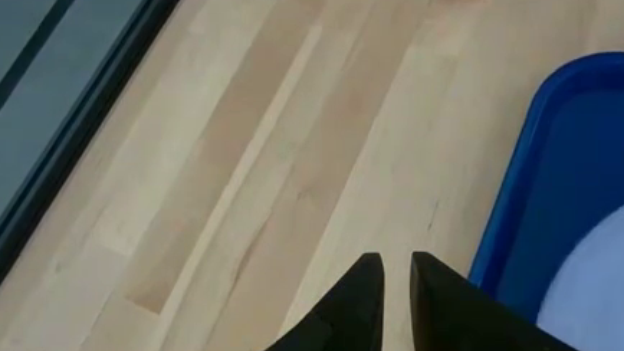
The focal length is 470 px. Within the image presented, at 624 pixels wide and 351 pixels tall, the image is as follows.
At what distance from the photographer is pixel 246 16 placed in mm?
481

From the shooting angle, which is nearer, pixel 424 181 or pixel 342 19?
pixel 424 181

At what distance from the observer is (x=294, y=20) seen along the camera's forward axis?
466 mm

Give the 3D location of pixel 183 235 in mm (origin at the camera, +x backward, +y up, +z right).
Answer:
(-400, -51, -107)

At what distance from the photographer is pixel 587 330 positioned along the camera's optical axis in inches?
11.48

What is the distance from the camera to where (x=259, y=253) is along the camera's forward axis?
378 millimetres

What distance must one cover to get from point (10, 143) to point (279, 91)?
1.443 m

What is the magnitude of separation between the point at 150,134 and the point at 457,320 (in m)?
0.419

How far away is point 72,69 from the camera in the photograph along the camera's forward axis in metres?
1.623

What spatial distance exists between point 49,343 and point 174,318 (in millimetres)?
108

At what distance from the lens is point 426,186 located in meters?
0.370

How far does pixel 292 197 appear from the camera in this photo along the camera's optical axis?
0.392 metres

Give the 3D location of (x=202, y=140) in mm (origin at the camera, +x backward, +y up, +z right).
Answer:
(-433, 31, -99)

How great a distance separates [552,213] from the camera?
0.336 m

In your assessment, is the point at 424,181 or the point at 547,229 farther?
the point at 424,181

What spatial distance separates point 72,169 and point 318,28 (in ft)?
0.872

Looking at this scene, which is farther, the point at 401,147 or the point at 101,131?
the point at 101,131

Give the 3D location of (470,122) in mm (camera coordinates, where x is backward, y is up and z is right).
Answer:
(-383, 44, 134)

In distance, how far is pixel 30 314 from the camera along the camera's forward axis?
15.83 inches

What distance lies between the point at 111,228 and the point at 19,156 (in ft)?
4.357

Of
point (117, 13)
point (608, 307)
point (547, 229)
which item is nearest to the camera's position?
point (608, 307)

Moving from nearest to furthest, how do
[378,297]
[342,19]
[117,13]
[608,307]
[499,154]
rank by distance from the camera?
[378,297] → [608,307] → [499,154] → [342,19] → [117,13]

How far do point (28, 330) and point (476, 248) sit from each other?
371 mm
